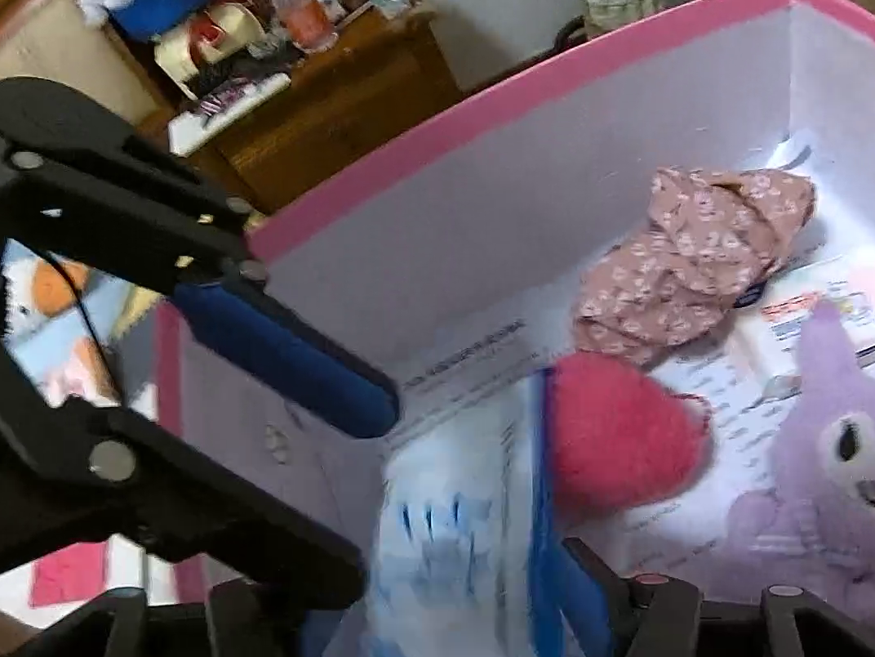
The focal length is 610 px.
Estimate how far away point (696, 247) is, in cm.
18.2
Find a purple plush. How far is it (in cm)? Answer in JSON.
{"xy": [867, 506], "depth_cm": 14.9}
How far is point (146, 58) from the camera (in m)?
0.826
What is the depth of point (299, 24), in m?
0.760
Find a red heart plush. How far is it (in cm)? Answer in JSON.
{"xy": [631, 443], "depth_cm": 19.2}
